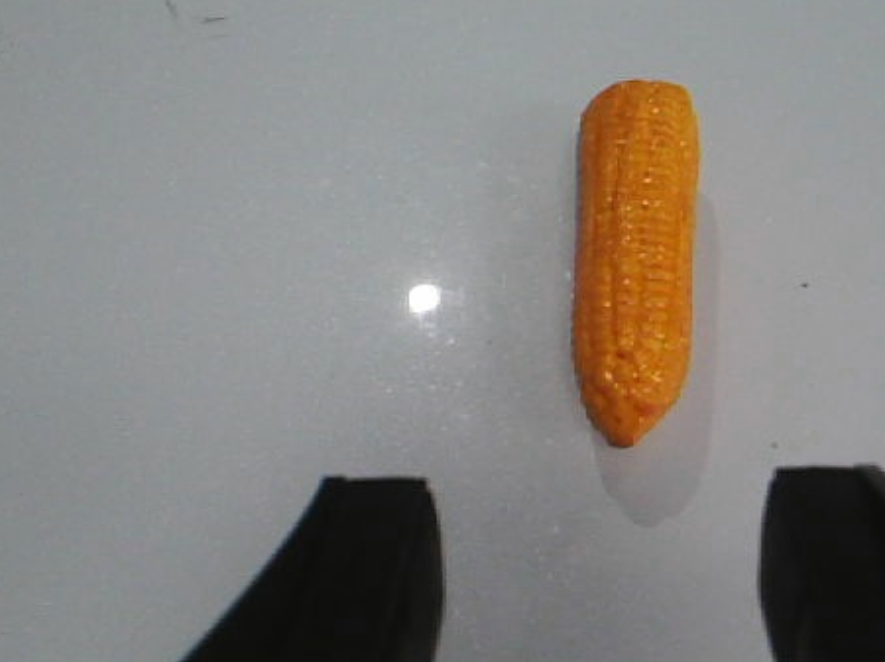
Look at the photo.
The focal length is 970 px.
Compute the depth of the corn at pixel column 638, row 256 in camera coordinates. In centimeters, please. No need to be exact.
31 centimeters
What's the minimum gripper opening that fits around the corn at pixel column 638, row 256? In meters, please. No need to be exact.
0.04 meters
